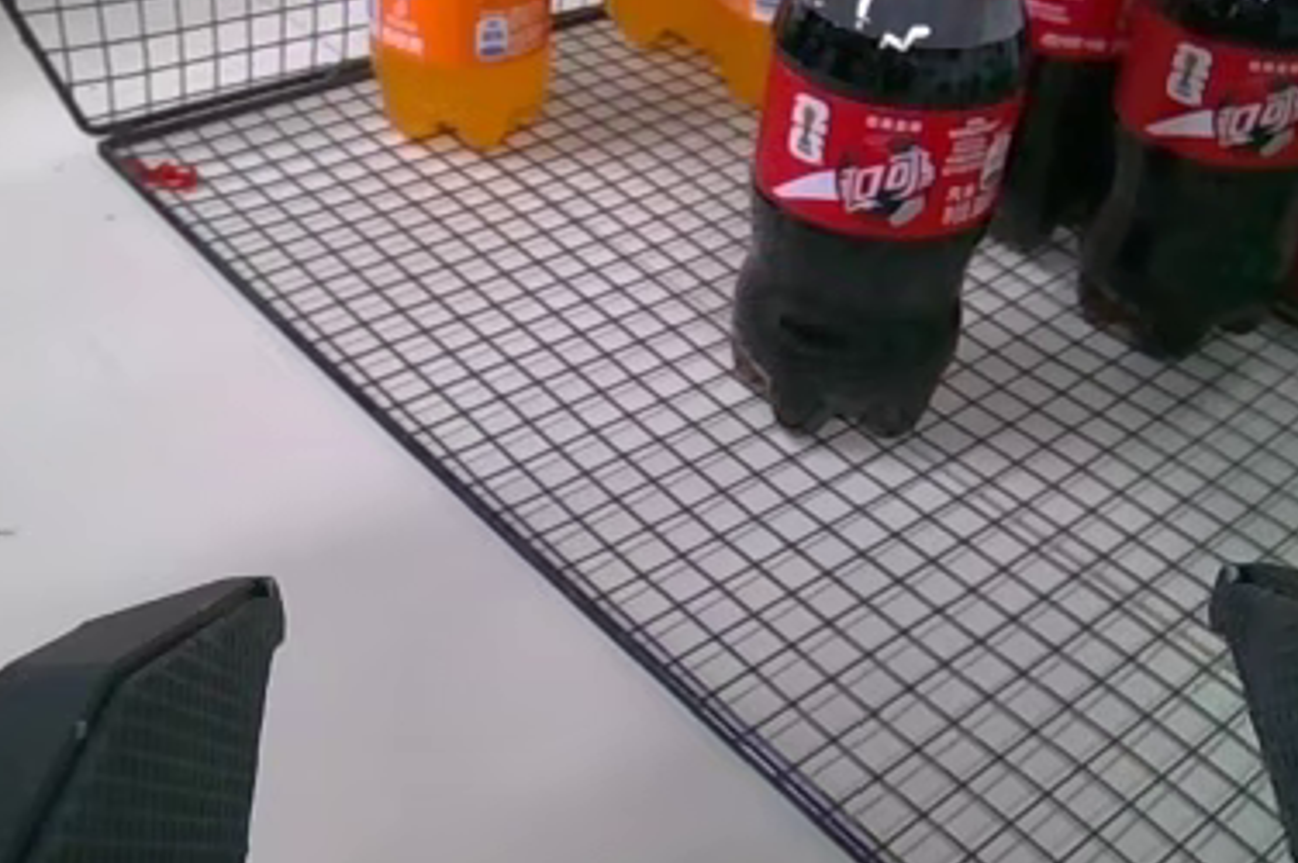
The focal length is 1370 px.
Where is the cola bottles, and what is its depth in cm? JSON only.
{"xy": [892, 101], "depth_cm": 30.2}
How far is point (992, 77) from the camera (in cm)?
30.5
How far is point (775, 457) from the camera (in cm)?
35.9
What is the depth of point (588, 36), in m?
0.535
